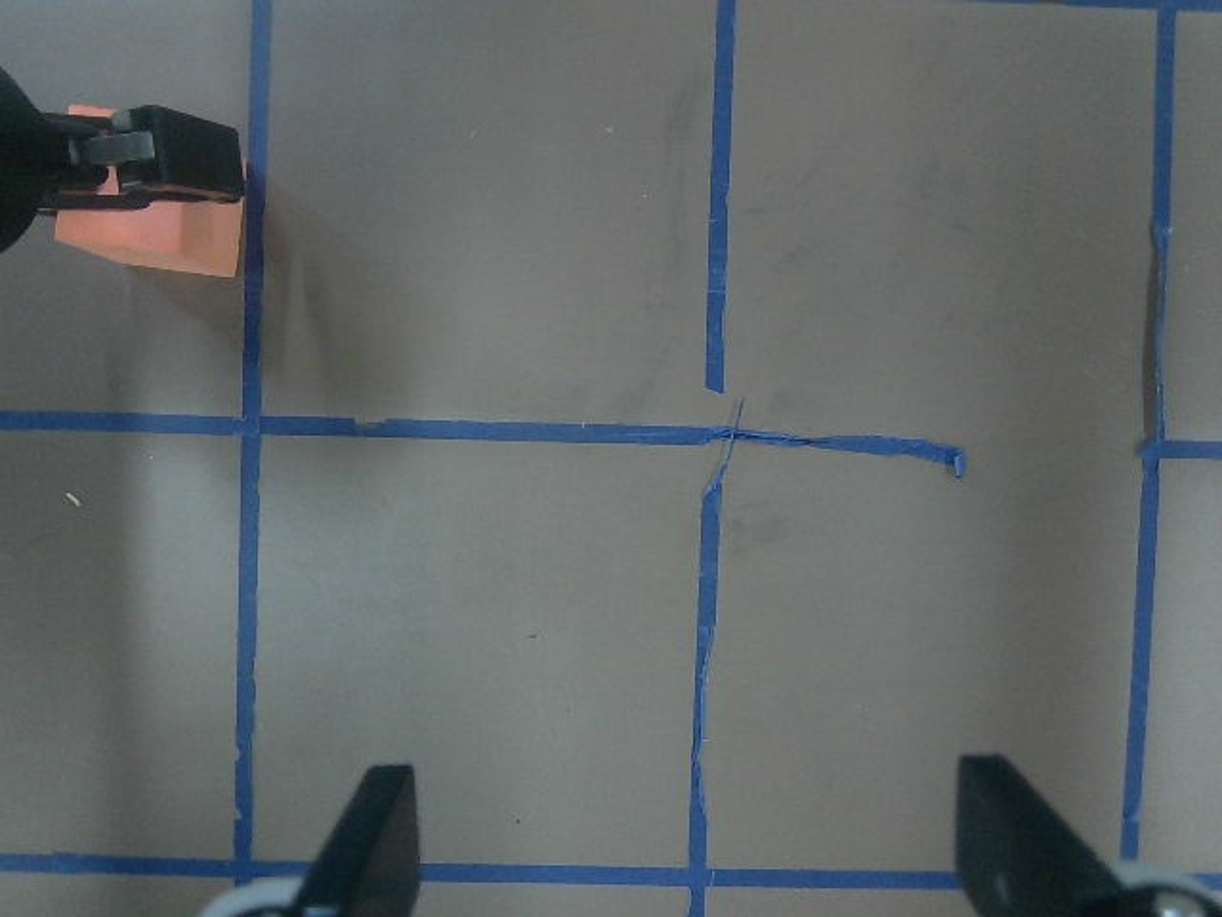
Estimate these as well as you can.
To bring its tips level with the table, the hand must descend 0.316 m.
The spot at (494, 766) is 0.000 m above the table.
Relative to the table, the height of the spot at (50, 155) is 0.144 m.
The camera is 0.474 m above the table.
